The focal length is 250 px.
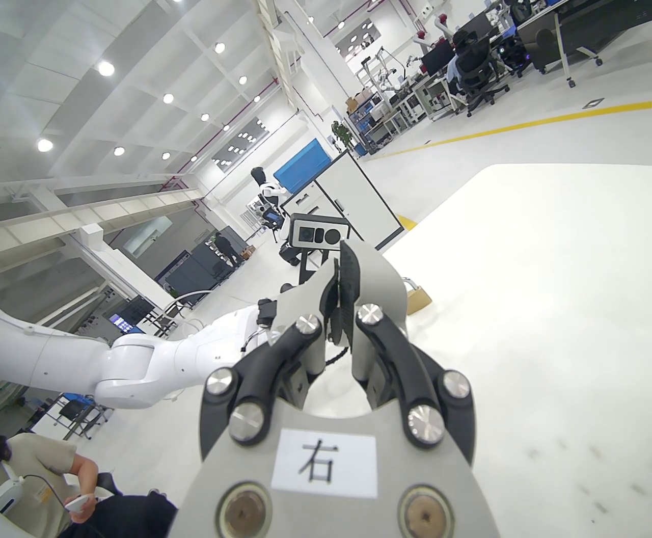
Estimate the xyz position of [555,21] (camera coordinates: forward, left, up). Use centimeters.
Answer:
(211.1, -223.4, 218.1)

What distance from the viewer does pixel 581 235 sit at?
270 mm

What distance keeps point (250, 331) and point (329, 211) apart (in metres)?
1.82

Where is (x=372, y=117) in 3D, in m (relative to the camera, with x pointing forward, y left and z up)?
(6.130, -1.180, 3.271)

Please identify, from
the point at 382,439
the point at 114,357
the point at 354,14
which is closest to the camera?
the point at 382,439

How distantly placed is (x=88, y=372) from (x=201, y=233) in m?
7.12

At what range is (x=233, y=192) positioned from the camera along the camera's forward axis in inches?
268.59

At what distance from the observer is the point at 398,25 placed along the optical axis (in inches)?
226.32

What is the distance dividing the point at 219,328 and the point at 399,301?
1.234 feet

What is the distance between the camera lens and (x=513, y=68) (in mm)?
3716

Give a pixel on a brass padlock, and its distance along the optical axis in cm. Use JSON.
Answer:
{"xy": [418, 300], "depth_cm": 36.1}

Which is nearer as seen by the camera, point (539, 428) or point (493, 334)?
point (539, 428)

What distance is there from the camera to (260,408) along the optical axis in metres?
0.06

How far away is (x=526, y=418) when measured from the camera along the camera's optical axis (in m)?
0.18

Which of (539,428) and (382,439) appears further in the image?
(539,428)

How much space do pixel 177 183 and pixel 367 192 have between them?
6334mm

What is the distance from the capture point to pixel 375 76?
5786 mm

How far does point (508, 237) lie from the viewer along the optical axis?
0.35m
